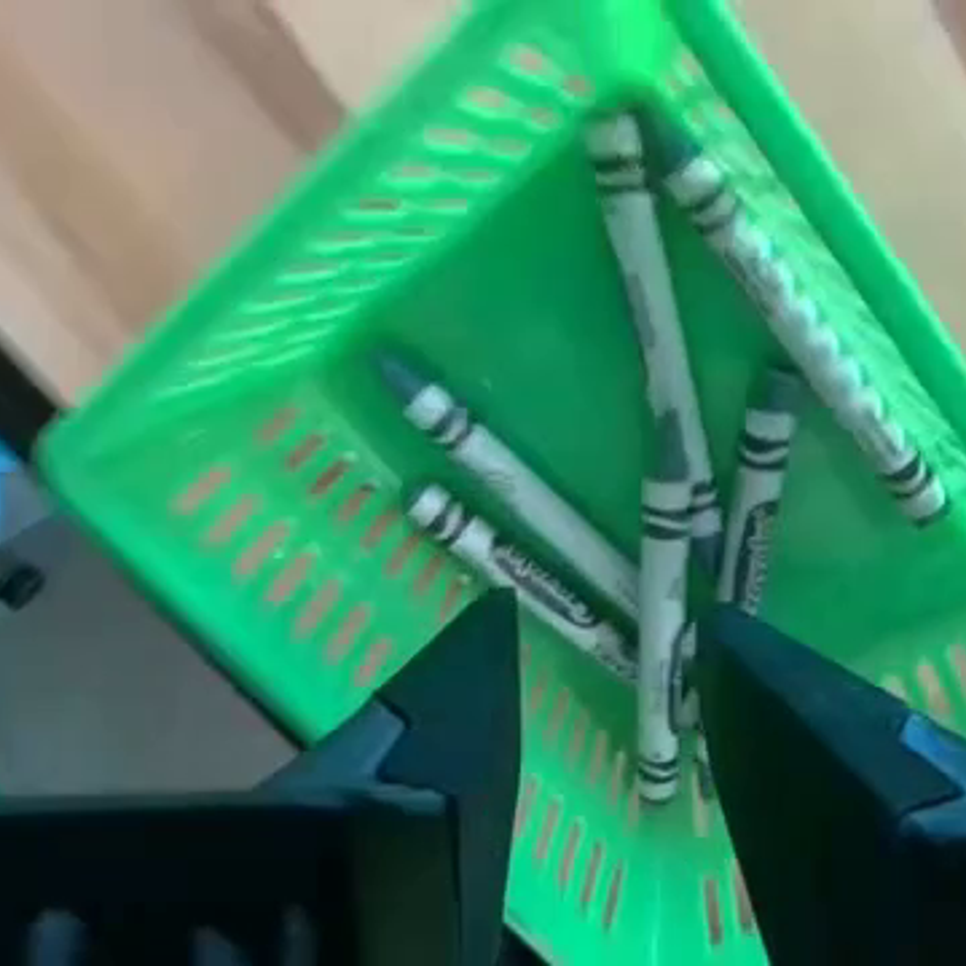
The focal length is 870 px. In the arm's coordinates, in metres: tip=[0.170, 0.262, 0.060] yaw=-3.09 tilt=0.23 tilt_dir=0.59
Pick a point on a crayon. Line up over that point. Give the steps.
Crayon: at (433, 411)
Going straight down, the gripper lands at: (672, 431)
Offset right in the image ≈ -0.046 m
Offset up in the image ≈ 0.000 m
Image right, in the arm's axes = (cos(yaw), sin(yaw)) = (cos(-3.09), sin(-3.09)) = (-0.999, -0.052)
Image up, in the arm's axes = (-sin(yaw), cos(yaw)) = (0.052, -0.999)
Move = offset right · image right + offset up · image up = -0.046 · (-0.999, -0.052) + 0.000 · (0.052, -0.999) = (0.046, 0.002) m
Goal = tip + move = (0.170, 0.262) + (0.046, 0.002) = (0.216, 0.264) m
Distance to move = √(0.046² + 0.002²) = 0.046 m
Lined up before moving (within 0.02 m)? 0.046 ≥ 0.02, so no
